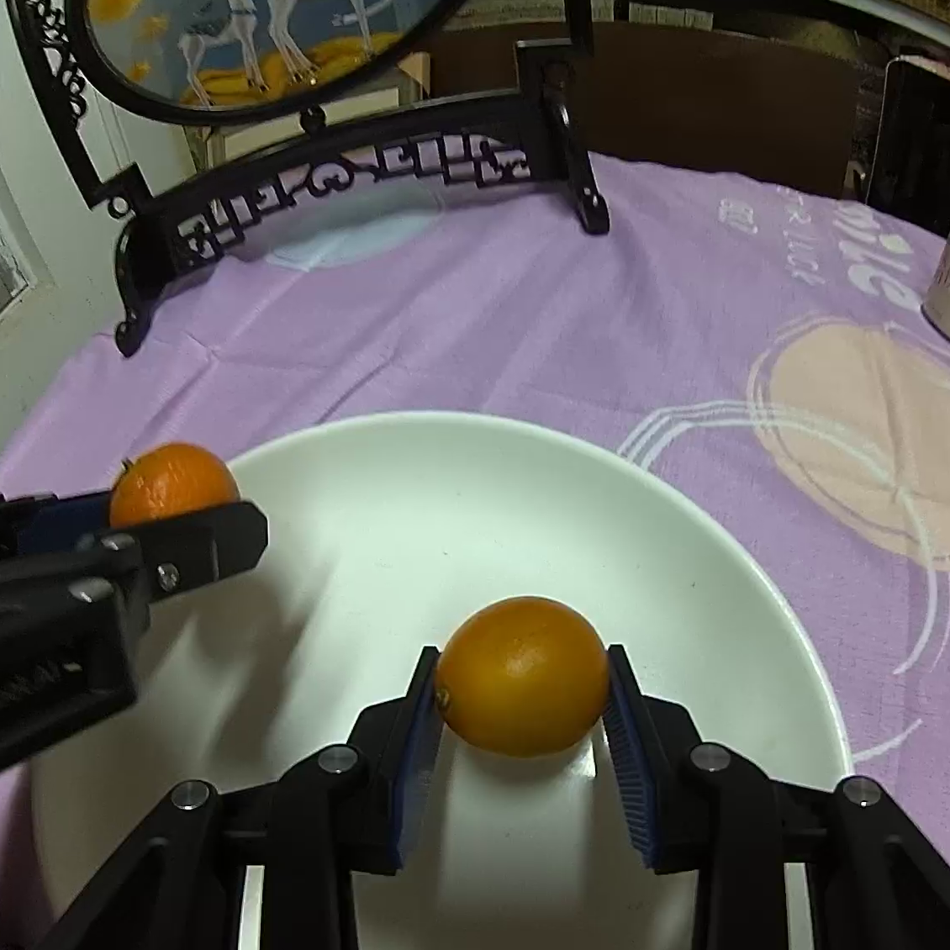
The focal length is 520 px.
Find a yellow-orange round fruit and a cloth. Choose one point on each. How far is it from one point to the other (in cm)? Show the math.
Yellow-orange round fruit: pixel (522, 678), depth ≈ 9.8 cm
Cloth: pixel (947, 514), depth ≈ 17.0 cm
Offset across the image ≈ 18.6 cm
Depth offset = 17.0 - 9.8 = 7.2 cm
Distance = √(offset across the image² + depth offset²) = √(18.6² + 7.2²) = 19.9 cm
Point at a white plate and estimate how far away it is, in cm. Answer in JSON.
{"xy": [522, 947], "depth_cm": 10.7}
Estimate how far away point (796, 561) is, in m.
0.169
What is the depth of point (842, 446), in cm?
19.5
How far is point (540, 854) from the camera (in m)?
0.122
